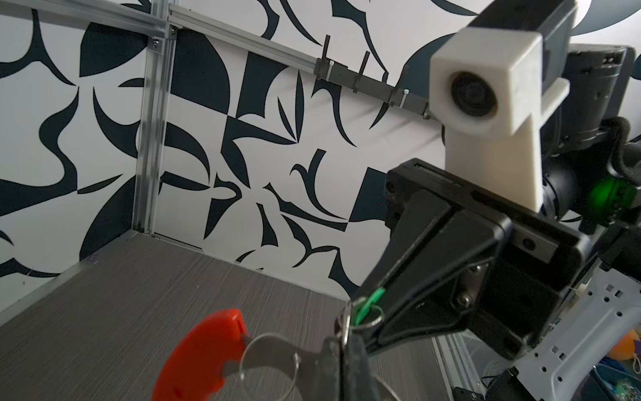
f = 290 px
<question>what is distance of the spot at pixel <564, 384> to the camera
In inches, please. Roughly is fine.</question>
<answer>Looks like 14 inches.</answer>
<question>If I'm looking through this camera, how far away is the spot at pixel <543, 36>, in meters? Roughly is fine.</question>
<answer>About 0.09 meters.</answer>
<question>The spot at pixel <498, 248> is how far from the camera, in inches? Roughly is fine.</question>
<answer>It's roughly 5 inches from the lens.</answer>
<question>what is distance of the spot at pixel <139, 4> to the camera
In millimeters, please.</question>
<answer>About 532 millimeters from the camera.</answer>
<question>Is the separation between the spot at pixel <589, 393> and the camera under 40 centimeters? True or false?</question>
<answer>false</answer>
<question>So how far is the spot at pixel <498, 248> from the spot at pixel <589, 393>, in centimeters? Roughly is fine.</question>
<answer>Best guess: 78 centimeters.</answer>
